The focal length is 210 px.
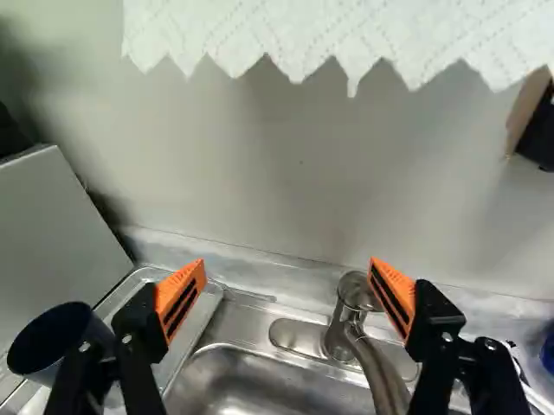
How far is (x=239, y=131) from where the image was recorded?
11.90 inches

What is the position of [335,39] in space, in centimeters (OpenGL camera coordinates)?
(1.8, 6.2, -7.2)

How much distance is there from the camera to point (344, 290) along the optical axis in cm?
26.9

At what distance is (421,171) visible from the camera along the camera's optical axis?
27.1 cm

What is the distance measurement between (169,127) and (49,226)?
24.8 centimetres

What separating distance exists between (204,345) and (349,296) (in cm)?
29.2

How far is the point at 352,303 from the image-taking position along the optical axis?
0.27 metres

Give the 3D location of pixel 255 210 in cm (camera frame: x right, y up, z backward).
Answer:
(-5.4, 0.9, -38.2)

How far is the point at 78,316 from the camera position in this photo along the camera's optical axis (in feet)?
0.89

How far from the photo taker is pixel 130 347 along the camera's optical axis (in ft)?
0.32

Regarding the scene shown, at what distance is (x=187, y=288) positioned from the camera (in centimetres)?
15.1

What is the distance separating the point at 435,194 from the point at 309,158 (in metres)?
0.18

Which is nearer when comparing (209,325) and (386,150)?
(386,150)

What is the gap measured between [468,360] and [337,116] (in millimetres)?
255

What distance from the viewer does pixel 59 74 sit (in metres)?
0.32

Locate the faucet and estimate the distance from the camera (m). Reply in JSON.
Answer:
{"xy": [377, 367], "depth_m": 0.196}

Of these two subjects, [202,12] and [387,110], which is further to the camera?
[387,110]

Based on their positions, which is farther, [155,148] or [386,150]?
[155,148]
